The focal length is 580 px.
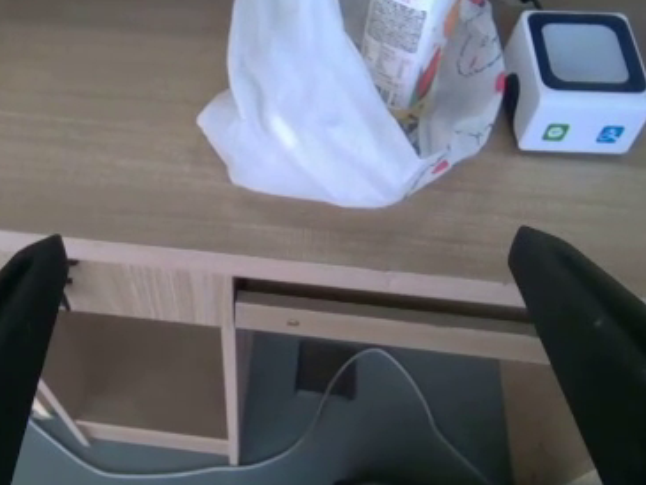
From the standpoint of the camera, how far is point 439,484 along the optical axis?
40.74 inches

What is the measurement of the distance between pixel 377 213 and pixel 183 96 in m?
0.21

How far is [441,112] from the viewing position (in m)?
0.51

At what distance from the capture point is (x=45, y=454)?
0.97 m

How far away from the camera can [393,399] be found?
1116mm

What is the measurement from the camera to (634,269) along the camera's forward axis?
0.47 meters

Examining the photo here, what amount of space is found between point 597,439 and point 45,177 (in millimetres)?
445

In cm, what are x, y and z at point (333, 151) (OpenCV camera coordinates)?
(0.6, -6.1, 41.0)

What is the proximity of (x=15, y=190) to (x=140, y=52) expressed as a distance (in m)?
0.20

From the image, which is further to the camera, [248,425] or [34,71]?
[248,425]

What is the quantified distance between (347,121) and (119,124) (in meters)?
0.21

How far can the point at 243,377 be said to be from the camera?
2.604 ft

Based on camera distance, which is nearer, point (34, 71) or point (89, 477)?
point (34, 71)

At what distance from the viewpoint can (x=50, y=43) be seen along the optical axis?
1.807 feet

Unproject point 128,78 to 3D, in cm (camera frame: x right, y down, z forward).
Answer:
(-18.0, -15.2, 53.3)

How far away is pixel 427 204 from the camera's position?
48.6cm

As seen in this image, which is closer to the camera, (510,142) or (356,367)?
(510,142)
